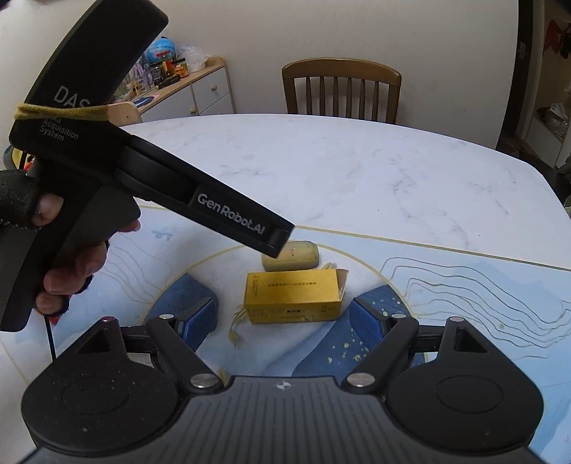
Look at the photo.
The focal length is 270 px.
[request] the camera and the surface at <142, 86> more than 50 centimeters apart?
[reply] yes
